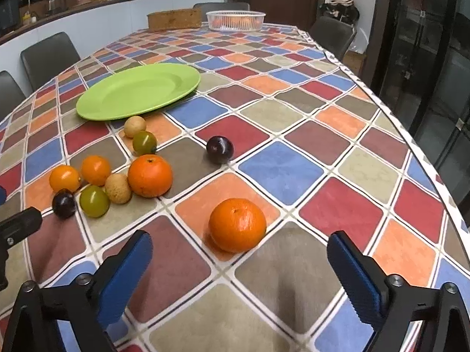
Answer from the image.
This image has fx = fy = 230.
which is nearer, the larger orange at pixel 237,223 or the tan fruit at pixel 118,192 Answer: the larger orange
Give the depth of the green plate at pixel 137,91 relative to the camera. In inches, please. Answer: 13.8 inches
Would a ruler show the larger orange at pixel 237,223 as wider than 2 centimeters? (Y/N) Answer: Y
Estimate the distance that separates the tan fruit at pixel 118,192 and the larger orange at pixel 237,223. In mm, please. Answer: 107 millimeters
